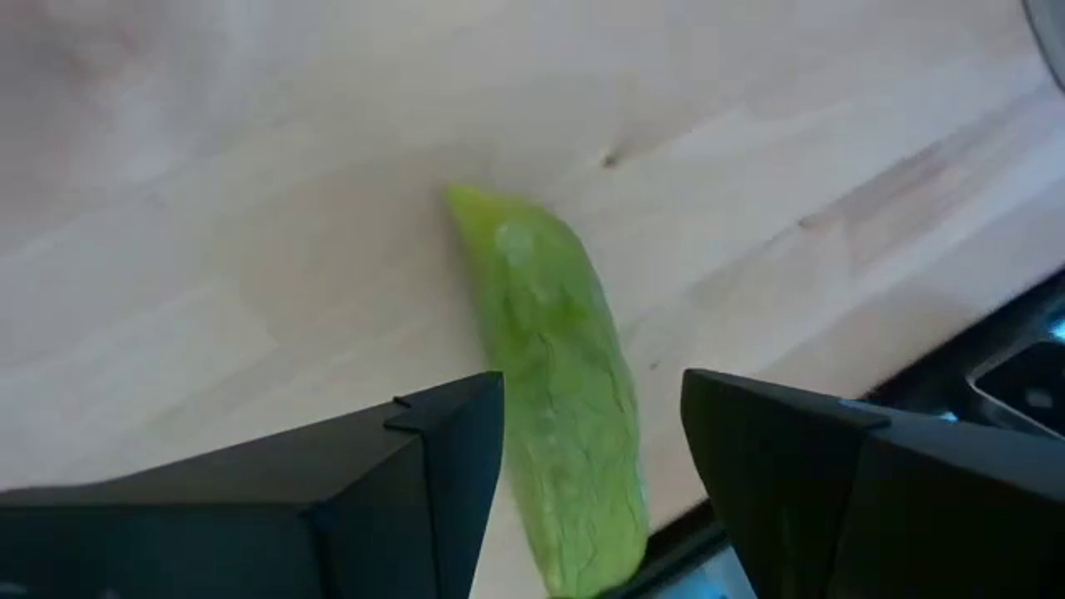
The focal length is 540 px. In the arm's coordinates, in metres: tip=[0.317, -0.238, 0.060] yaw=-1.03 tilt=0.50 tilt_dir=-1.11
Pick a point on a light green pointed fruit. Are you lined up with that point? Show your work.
Light green pointed fruit: at (549, 333)
Going straight down, the gripper lands at: (520, 342)
Gap right in the image ≈ 0.007 m
Gap up in the image ≈ 0.002 m
Image right, in the arm's axes = (cos(yaw), sin(yaw)) = (cos(-1.03), sin(-1.03)) = (0.515, -0.857)
Image up, in the arm's axes = (-sin(yaw), cos(yaw)) = (0.857, 0.515)
Move = gap right × image right + gap up × image up = 0.007 × (0.515, -0.857) + 0.002 × (0.857, 0.515) = (0.005, -0.005) m
Goal = tip + move = (0.317, -0.238) + (0.005, -0.005) = (0.322, -0.243) m
Length of the move = √(0.005² + (-0.005)²) = 0.007 m
Lined up (within 0.02 m)? 0.007 < 0.02, so yes
